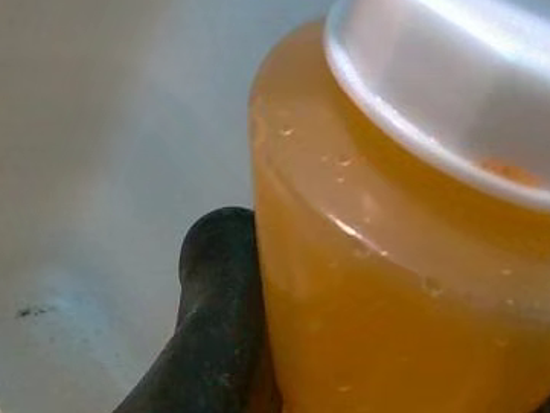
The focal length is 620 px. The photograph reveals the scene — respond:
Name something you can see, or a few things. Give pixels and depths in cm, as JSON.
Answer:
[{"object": "juice bottle", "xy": [444, 311], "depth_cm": 5.3}]

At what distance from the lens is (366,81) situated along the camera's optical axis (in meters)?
0.06

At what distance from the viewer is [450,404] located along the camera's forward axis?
60 millimetres

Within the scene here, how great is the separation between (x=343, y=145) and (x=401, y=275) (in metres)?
0.01

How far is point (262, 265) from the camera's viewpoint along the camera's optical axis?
66 mm

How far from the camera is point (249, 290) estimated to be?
0.223 ft

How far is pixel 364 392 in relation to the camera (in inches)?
2.50

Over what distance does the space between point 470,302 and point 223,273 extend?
0.096ft

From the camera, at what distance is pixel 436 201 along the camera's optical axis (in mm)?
55

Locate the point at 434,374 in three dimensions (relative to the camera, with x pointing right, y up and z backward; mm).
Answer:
(16, -17, -58)

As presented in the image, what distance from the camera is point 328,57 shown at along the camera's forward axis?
6.2cm

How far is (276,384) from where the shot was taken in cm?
7.1

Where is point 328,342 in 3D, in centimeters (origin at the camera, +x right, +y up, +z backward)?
(0.5, -1.4, -6.1)
